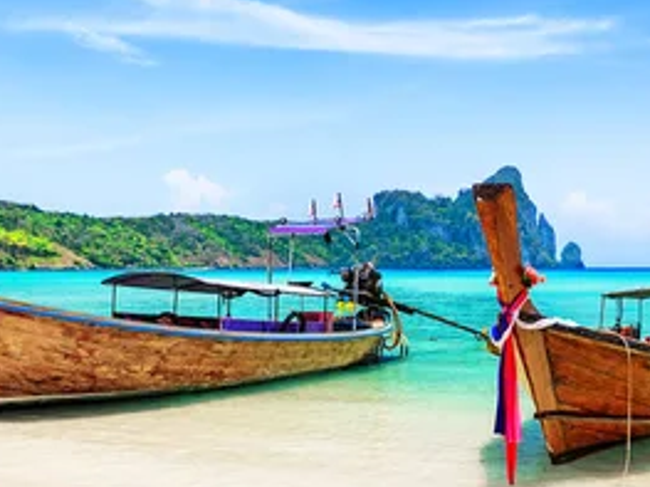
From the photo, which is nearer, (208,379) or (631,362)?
(631,362)

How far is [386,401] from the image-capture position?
15618 mm

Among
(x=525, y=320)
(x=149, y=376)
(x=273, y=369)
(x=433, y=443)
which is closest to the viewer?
(x=525, y=320)

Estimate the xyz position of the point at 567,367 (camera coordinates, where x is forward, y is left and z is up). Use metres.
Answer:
(9.41, -2.54, -1.30)

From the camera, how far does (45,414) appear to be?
13.0 metres

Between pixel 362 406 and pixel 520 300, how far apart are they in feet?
22.1

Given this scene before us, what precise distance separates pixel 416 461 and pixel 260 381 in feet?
21.7

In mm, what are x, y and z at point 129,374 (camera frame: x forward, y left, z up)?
(13751, 2940, -1982)

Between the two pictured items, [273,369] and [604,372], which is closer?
[604,372]

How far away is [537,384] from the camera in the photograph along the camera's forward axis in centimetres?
940

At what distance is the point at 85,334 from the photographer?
1302 cm

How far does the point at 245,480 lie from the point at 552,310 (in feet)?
163

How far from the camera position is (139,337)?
13640 mm

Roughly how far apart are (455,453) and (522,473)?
57.8 inches

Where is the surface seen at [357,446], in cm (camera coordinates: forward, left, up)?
(1134, -41, -254)

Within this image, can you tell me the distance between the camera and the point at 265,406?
14.6 meters

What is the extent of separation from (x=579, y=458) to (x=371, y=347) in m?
11.1

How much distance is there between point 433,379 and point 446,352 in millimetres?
6636

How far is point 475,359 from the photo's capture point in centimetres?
2343

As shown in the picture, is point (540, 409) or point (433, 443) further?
point (433, 443)

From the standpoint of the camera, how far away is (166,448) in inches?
431

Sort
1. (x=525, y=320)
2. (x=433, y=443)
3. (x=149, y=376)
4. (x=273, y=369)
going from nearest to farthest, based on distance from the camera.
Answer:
(x=525, y=320), (x=433, y=443), (x=149, y=376), (x=273, y=369)

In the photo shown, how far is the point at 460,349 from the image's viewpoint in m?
26.5
